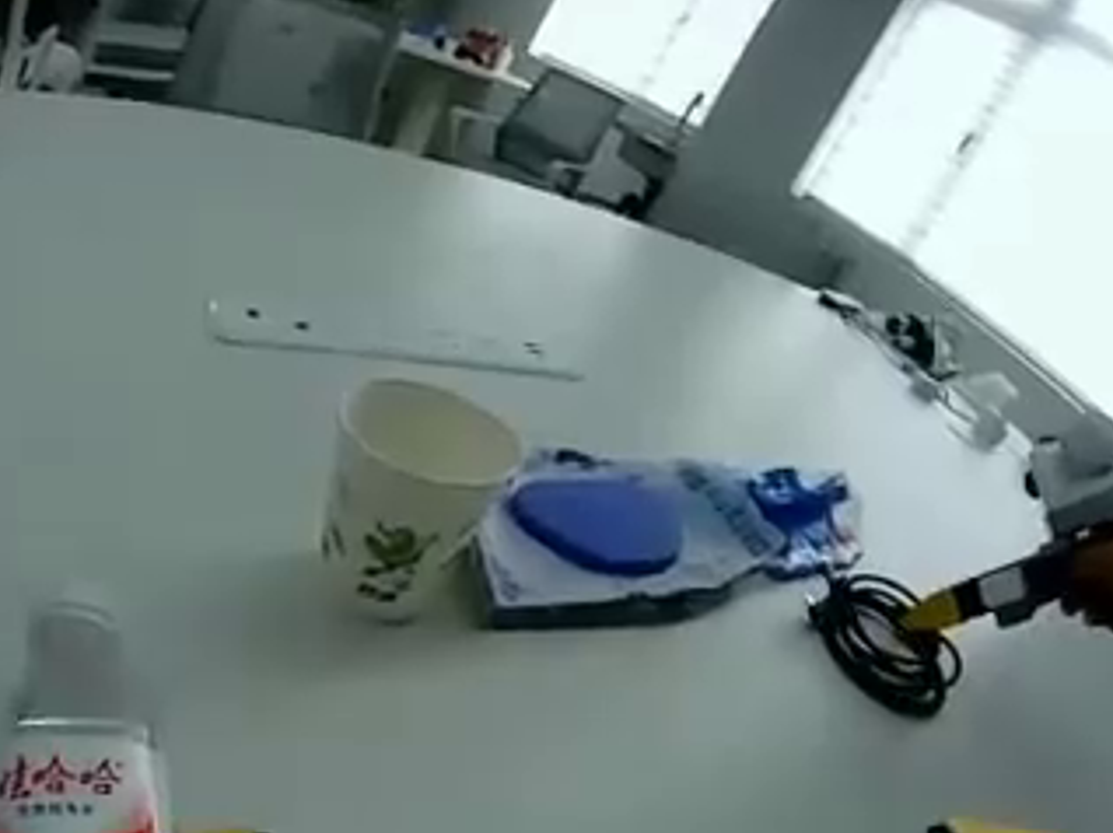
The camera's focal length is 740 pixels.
(1) If the robot finishes with the bottle seen at x=75, y=803 and moves on to the paper cup, is its sideways motion in the image to the left or right?
Solution: right
(2) Sorting objects by depth in ascending order, with depth measured from the camera, which comes first, the bottle seen at x=75, y=803 or the paper cup?
Solution: the bottle
(3) Is the paper cup farther from the right or left edge of the photo?
Solution: right
(4) With a gradient filter shading the lower part of the frame, which of the bottle seen at x=75, y=803 or the paper cup receives heavier shading?
Solution: the bottle
